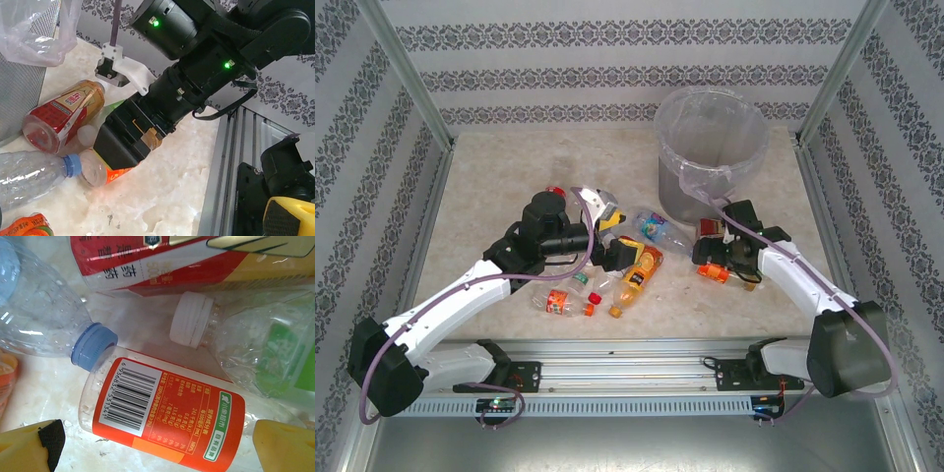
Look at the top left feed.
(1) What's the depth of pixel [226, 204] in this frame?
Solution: 19.0in
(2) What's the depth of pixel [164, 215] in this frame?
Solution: 16.3in
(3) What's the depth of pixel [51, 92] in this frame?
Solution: 19.7in
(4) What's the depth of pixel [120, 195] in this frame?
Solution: 16.1in
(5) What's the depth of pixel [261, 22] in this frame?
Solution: 9.4in
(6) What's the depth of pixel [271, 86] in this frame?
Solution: 26.9in
